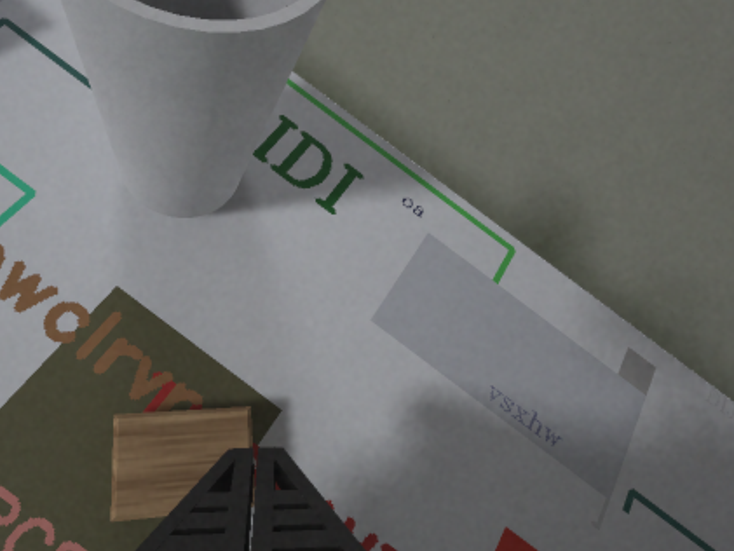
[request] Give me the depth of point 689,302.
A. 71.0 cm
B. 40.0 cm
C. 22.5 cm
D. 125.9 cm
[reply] A. 71.0 cm
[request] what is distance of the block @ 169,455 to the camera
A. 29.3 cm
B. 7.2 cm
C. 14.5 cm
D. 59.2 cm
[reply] C. 14.5 cm
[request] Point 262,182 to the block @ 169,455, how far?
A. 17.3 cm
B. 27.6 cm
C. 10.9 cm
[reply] C. 10.9 cm
